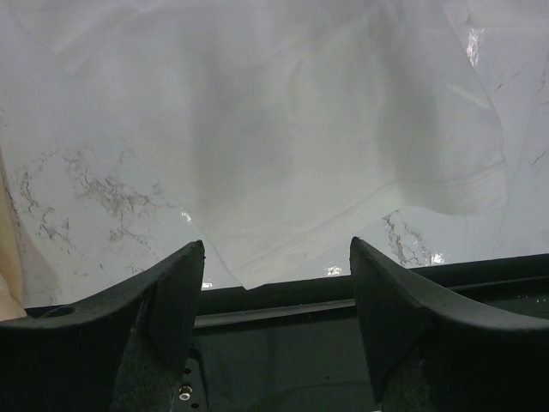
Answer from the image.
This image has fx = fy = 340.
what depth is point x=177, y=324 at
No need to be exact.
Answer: 11 centimetres
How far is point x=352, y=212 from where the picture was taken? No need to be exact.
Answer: 22 centimetres
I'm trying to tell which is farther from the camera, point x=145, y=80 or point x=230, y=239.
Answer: Point x=230, y=239
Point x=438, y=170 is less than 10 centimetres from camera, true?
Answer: No
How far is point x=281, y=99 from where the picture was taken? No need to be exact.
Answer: 19 centimetres
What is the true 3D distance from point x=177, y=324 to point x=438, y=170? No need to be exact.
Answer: 18 centimetres
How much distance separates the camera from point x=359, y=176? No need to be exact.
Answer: 21 centimetres
